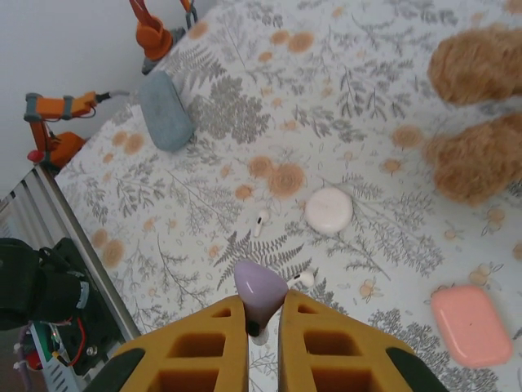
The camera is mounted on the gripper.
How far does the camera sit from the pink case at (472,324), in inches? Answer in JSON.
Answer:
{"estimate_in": 9.8}
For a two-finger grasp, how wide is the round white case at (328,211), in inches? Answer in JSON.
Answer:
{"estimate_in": 2.0}
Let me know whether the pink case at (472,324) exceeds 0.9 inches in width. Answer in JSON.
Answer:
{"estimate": true}
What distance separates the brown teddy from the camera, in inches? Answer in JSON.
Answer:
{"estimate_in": 9.9}
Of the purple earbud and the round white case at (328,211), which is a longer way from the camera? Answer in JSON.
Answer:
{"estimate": "round white case"}
